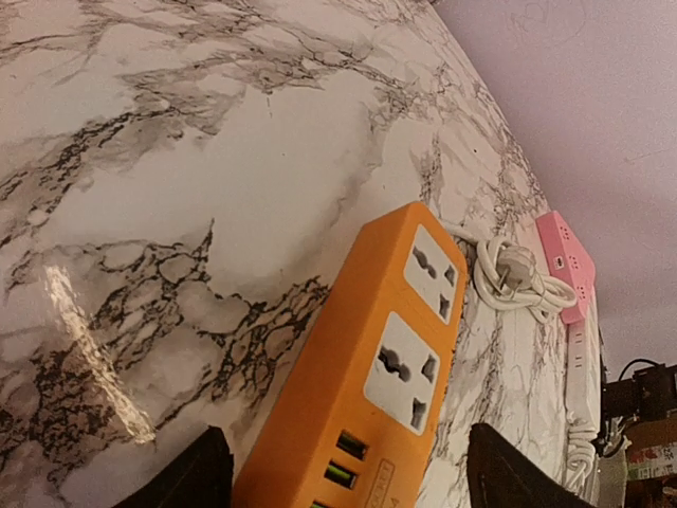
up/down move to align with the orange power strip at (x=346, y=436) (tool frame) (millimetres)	6 up
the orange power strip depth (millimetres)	90
